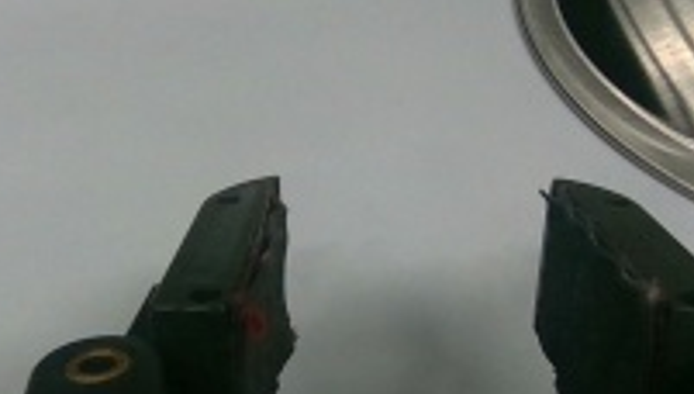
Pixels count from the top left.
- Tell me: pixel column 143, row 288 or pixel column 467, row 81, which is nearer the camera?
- pixel column 143, row 288
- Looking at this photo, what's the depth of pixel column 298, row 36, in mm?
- approx. 178 mm
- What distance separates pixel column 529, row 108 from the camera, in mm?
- approx. 162 mm
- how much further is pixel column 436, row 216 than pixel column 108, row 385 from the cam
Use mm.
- approx. 82 mm
